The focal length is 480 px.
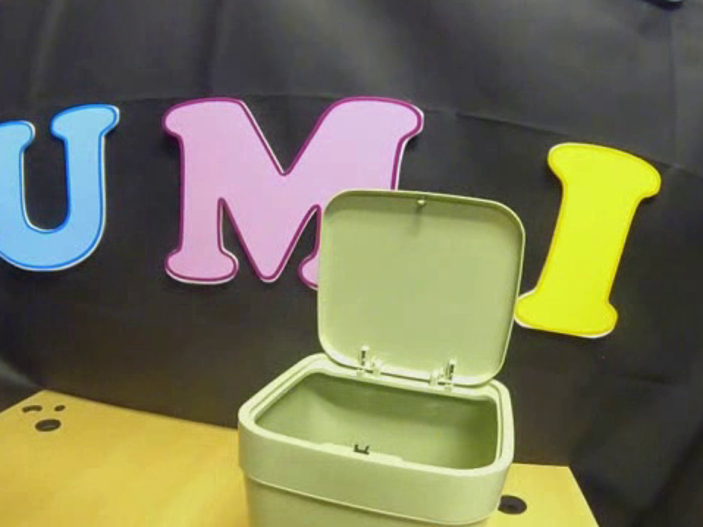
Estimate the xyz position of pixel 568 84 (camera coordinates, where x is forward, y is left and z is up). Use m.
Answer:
(0.522, -0.275, 0.277)

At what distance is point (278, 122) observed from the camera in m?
0.59

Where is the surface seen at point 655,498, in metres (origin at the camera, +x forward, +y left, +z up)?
(0.622, -0.569, -0.445)

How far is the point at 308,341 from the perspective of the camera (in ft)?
2.22

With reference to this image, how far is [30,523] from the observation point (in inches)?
17.37

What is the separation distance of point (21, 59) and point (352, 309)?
2.345 feet

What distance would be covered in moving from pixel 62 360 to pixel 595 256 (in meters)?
0.94

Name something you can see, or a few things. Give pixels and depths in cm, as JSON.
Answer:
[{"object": "green bin", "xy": [373, 501], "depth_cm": 27.2}]

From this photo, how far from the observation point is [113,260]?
2.204 ft

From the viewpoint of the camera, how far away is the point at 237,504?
0.57 m

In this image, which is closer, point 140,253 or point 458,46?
point 458,46

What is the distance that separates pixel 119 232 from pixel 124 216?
1.19 inches

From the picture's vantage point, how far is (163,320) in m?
0.70

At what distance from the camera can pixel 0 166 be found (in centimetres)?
60.0

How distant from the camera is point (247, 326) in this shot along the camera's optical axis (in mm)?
686

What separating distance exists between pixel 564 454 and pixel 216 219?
0.70 m

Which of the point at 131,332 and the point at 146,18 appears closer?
the point at 146,18

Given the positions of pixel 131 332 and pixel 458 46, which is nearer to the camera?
pixel 458 46
